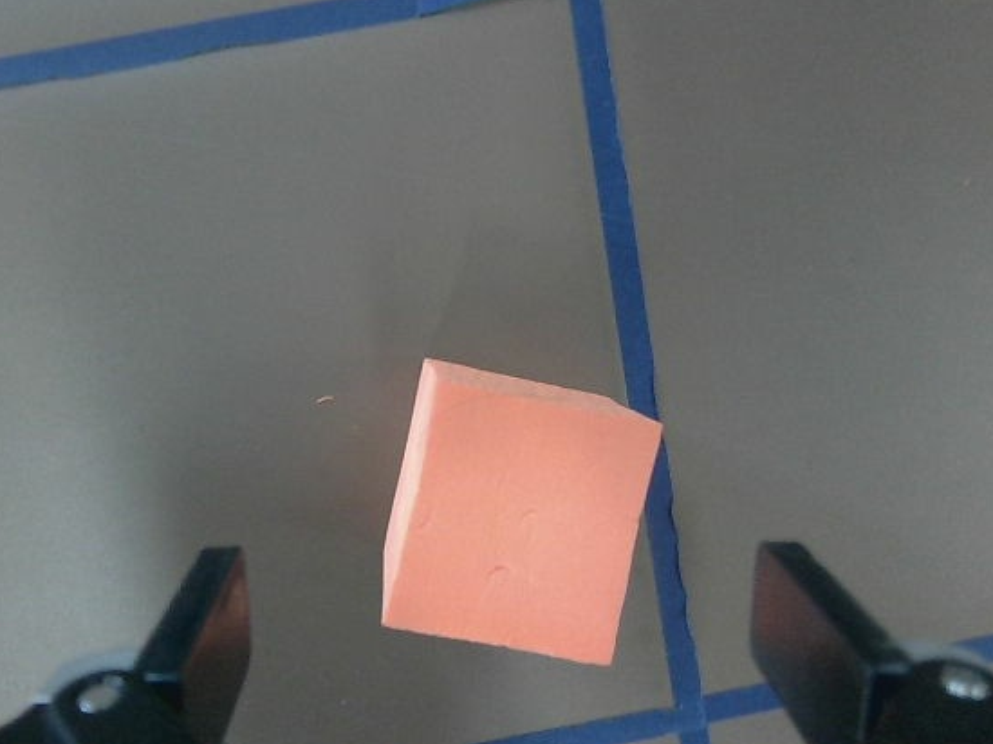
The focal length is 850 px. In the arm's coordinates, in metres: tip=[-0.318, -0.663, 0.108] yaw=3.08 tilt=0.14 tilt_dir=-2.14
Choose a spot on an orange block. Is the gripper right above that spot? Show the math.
Orange block: at (524, 475)
Going straight down, the gripper lands at: (473, 503)
Error right in the picture ≈ 0.013 m
Error up in the picture ≈ 0.007 m
Picture right, in the arm's axes = (cos(yaw), sin(yaw)) = (cos(3.08), sin(3.08)) = (-0.998, 0.062)
Picture up, in the arm's axes = (-sin(yaw), cos(yaw)) = (-0.062, -0.998)
Move = error right × picture right + error up × picture up = 0.013 × (-0.998, 0.062) + 0.007 × (-0.062, -0.998) = (-0.013, -0.006) m
New position = tip + move = (-0.318, -0.663) + (-0.013, -0.006) = (-0.331, -0.669) m
Distance to move = √((-0.013)² + (-0.006)²) = 0.014 m
Lined up (within 0.02 m)? 0.014 < 0.02, so yes
